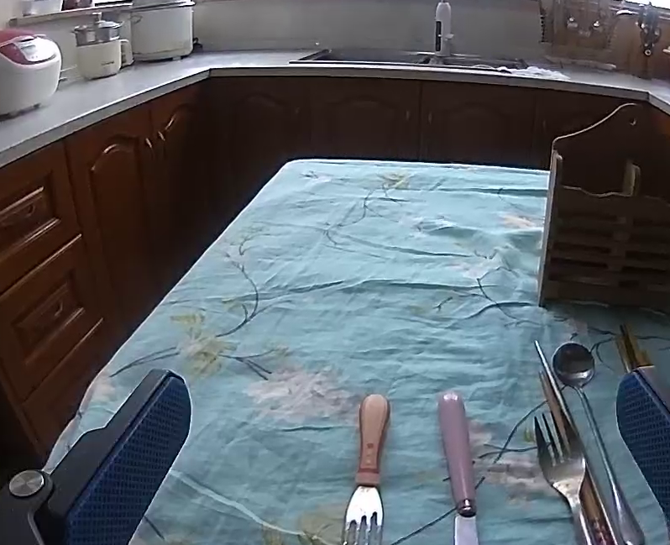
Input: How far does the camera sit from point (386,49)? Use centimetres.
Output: Somewhere near 211.9 cm.
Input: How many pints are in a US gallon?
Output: There are 8 pints in a US gallon.
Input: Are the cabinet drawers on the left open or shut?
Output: The drawers on the left are shut.
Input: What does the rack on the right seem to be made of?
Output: Wood
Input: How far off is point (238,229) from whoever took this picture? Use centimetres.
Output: Roughly 66.1 cm.
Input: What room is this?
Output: It looks like a kitchen, with counters, cabinets and a sink.
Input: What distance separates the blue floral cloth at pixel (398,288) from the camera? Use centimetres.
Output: I'd say 53.3 cm.
